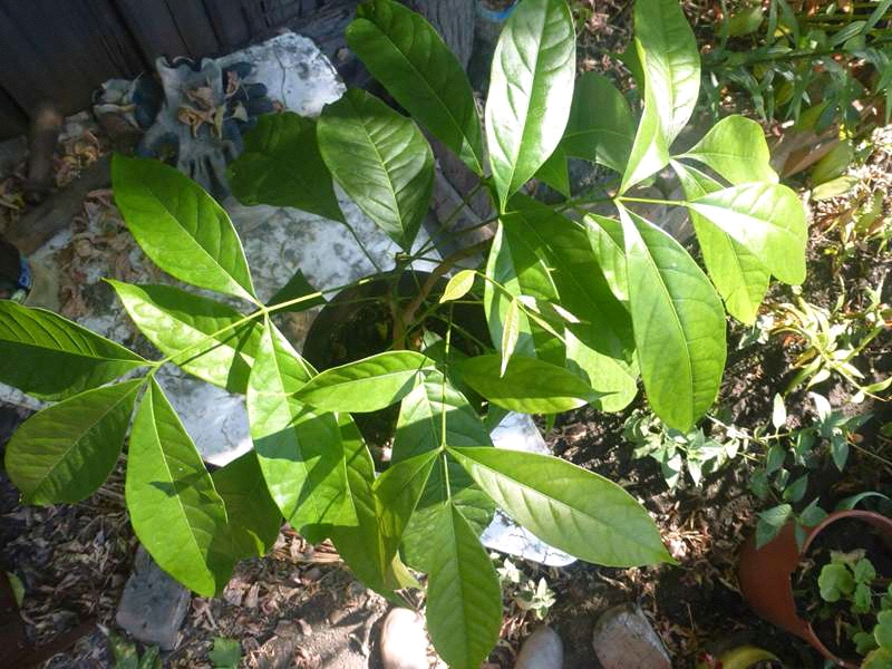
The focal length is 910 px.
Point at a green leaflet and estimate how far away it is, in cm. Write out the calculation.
Pixel: (674, 325)
Edges: (640, 217), (691, 425)
Apparent size = √((691 - 640)² + (425 - 217)²) = 214 px
Physical size ≈ 12.1 cm
Distance from the camera = focal length · physical size / apparent size = 910 · 12.1 / 214 = 51.5 cm
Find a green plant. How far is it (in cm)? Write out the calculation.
Pixel: (525, 590)
Edges: (496, 568), (548, 610)
Apparent size = √((548 - 496)² + (610 - 568)²) = 67 px
Physical size ≈ 6.8 cm
Distance from the camera = focal length · physical size / apparent size = 910 · 6.8 / 67 = 92.4 cm
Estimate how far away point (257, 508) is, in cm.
57.4
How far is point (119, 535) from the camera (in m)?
0.93
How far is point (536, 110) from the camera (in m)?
0.54
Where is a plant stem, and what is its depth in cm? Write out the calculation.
Pixel: (427, 290)
Edges: (394, 347), (485, 240)
Apparent size = √((485 - 394)² + (347 - 240)²) = 140 px
Physical size ≈ 9.6 cm
Distance from the camera = focal length · physical size / apparent size = 910 · 9.6 / 140 = 62.4 cm
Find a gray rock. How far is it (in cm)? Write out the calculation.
Pixel: (152, 604)
Edges: (142, 546), (162, 649)
Apparent size = √((162 - 142)² + (649 - 546)²) = 105 px
Physical size ≈ 10.3 cm
Distance from the camera = focal length · physical size / apparent size = 910 · 10.3 / 105 = 89.3 cm
